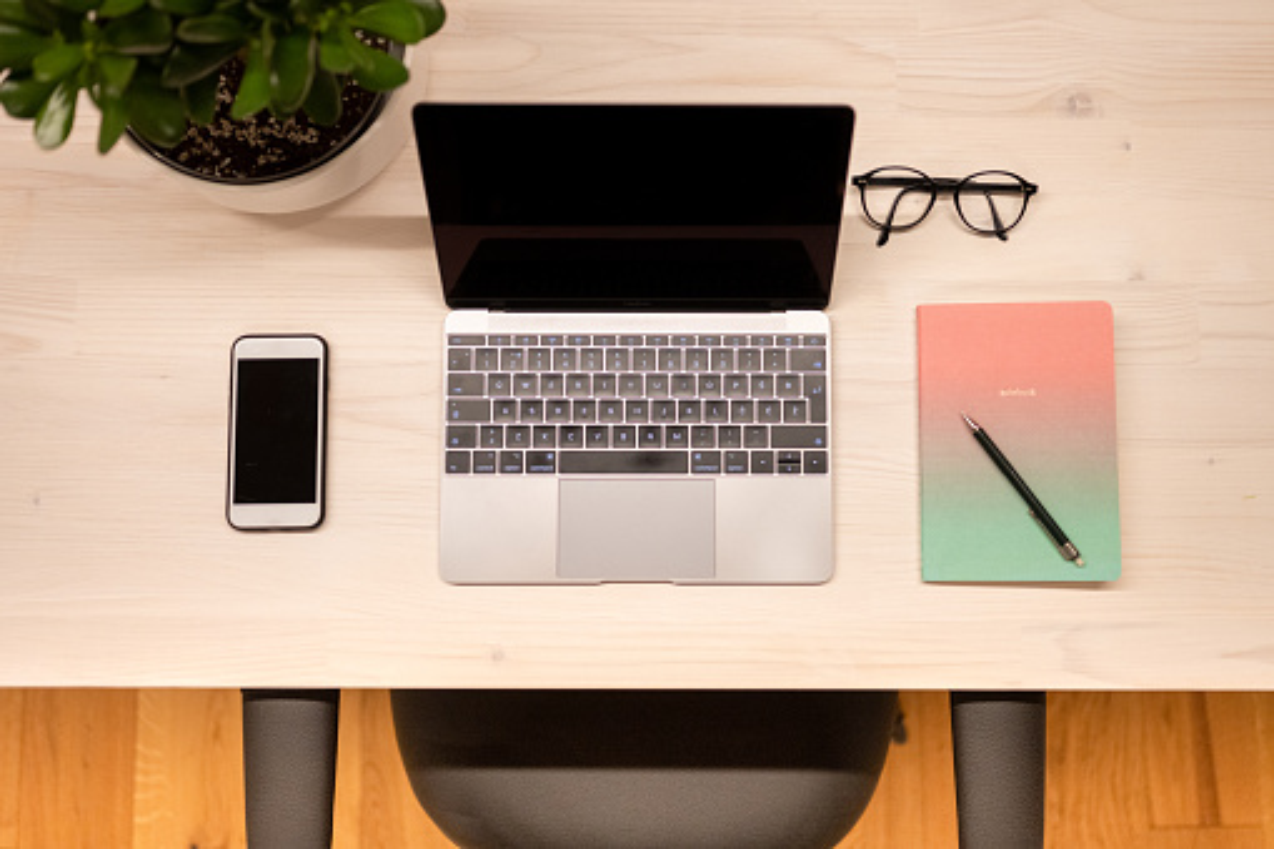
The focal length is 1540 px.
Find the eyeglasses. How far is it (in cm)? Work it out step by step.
Location: (922, 191)
Opposite edges: (862, 196), (1027, 201)
Span in the image = sqrt((1027 - 862)^2 + (201 - 196)^2) = 165 px
Real span: about 12.2 cm
Depth = focal length * real span / span in the image = 1540 * 12.2 / 165 = 113.9 cm
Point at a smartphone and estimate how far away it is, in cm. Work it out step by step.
Location: (276, 432)
Opposite edges: (274, 529), (281, 336)
Span in the image = sqrt((281 - 274)^2 + (529 - 336)^2) = 193 px
Real span: about 13.9 cm
Depth = focal length * real span / span in the image = 1540 * 13.9 / 193 = 110.9 cm
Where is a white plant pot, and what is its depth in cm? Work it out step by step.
Location: (334, 169)
Opposite edges: (226, 206), (424, 93)
Span in the image = sqrt((424 - 226)^2 + (206 - 93)^2) = 228 px
Real span: about 16.3 cm
Depth = focal length * real span / span in the image = 1540 * 16.3 / 228 = 110.1 cm
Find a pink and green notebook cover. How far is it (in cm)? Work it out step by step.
Location: (1029, 429)
Opposite edges: (1014, 304), (1019, 579)
Span in the image = sqrt((1019 - 1014)^2 + (579 - 304)^2) = 275 px
Real span: about 19.8 cm
Depth = focal length * real span / span in the image = 1540 * 19.8 / 275 = 110.9 cm
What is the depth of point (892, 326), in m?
1.122
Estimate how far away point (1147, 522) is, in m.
1.097
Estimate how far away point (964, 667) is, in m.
1.081
